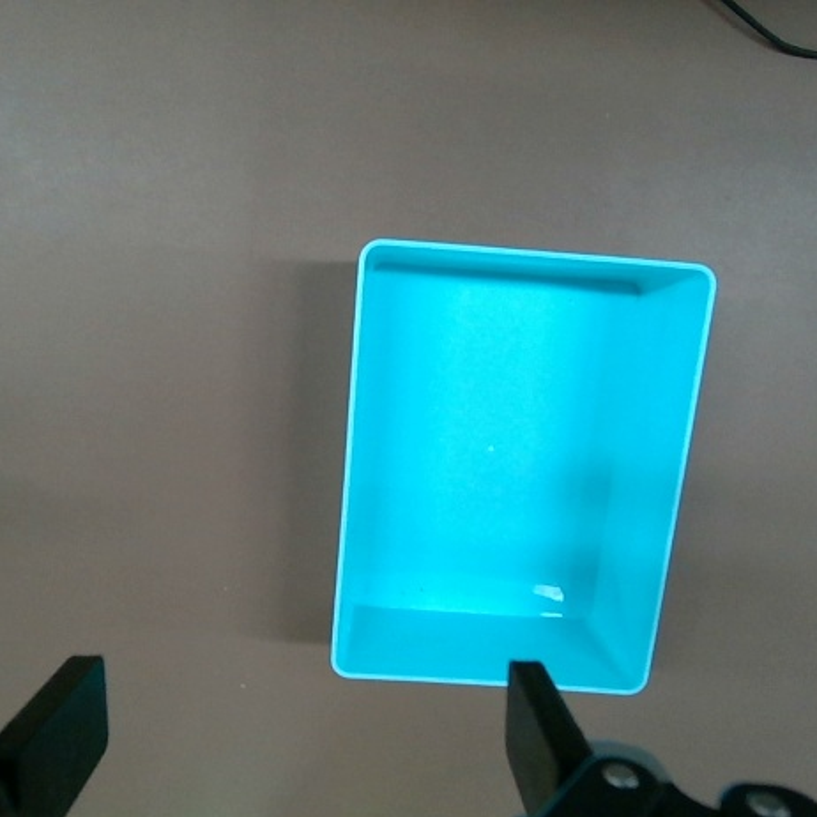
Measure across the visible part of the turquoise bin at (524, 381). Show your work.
Actual span ~ 25.8 cm
Edges: (348, 456), (681, 482)
Span in the image = sqrt((681 - 348)**2 + (482 - 456)**2) = 334 px
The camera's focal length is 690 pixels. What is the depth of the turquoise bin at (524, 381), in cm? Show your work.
Depth = focal length * actual span / span in the image = 690 * 25.8 / 334 = 53.3 cm
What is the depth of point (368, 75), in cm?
52.6
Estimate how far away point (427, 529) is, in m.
0.60
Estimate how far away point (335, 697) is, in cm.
62.9
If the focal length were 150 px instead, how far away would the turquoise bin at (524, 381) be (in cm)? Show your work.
Depth = focal length * actual span / span in the image = 150 * 25.8 / 334 = 11.6 cm
